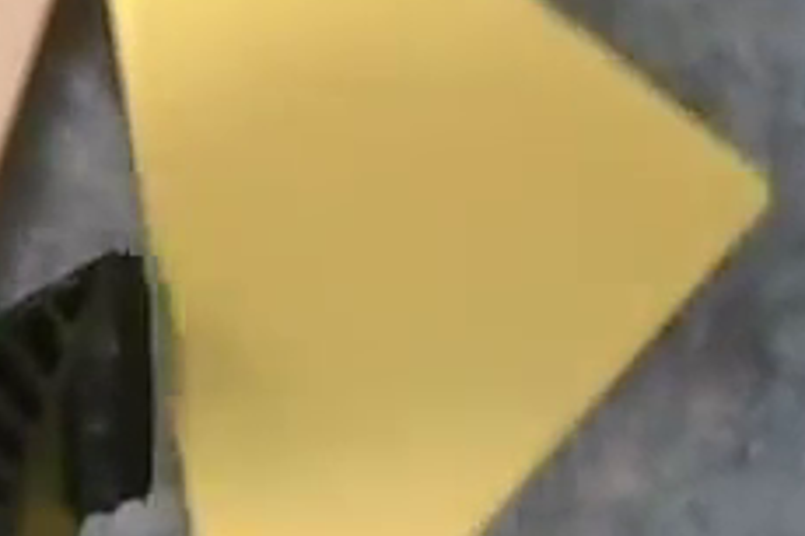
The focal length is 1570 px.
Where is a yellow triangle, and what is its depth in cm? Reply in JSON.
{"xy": [432, 215], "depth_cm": 12.1}
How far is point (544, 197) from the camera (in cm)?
12.1
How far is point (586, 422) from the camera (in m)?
0.140
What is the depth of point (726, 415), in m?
0.140
